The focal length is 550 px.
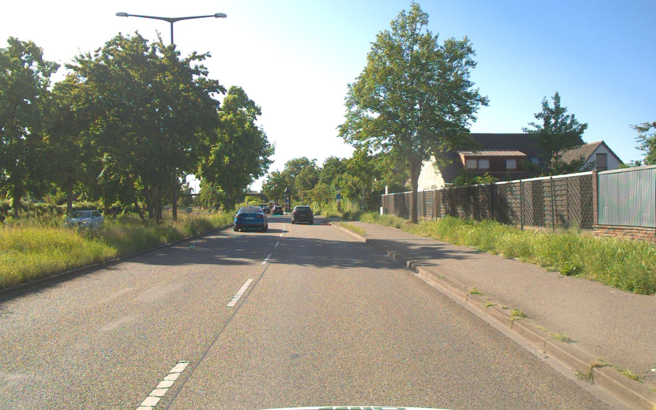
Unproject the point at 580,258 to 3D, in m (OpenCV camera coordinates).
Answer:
(4.79, 1.05, 10.72)

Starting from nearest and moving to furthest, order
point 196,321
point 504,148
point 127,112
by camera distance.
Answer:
1. point 196,321
2. point 127,112
3. point 504,148

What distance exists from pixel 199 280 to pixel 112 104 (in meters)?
13.8

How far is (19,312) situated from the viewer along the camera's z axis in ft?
26.5

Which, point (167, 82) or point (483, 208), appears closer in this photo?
point (167, 82)

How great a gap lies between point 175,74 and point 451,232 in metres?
12.9

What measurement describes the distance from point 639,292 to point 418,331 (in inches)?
149

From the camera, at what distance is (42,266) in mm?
10977

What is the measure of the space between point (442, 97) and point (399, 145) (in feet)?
11.8

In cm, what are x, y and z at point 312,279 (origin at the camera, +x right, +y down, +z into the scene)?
(-43, 154, 1144)

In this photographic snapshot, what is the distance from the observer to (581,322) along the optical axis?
668 centimetres

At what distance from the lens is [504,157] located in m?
49.0

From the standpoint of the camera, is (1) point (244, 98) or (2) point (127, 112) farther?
(1) point (244, 98)

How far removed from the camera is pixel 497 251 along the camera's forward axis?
1479cm

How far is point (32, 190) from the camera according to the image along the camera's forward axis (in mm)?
42910

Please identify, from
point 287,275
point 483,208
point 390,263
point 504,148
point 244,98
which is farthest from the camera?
point 244,98

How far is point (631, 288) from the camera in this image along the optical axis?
8.59 meters

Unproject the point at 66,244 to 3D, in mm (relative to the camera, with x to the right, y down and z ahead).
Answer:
(-6357, 969, 13153)

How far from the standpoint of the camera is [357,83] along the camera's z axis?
3238cm

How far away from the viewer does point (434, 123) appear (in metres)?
29.0

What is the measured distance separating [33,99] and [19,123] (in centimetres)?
208

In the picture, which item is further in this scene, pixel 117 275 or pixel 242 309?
pixel 117 275

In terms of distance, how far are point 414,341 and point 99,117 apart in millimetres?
19536
